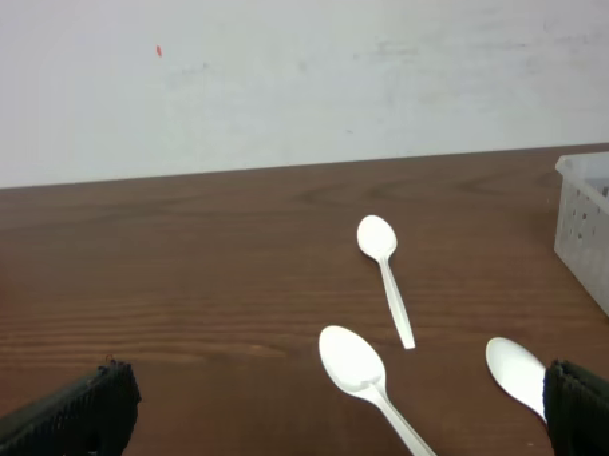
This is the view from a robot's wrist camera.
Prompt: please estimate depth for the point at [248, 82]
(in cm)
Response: 55.0 cm.

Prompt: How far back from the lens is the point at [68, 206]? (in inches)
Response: 22.9 in.

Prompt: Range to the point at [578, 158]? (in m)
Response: 0.342 m.

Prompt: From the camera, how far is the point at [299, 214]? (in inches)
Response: 19.6 in.

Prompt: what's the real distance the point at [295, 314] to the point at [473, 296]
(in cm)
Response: 14.8 cm.

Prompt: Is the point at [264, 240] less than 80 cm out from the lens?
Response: Yes.

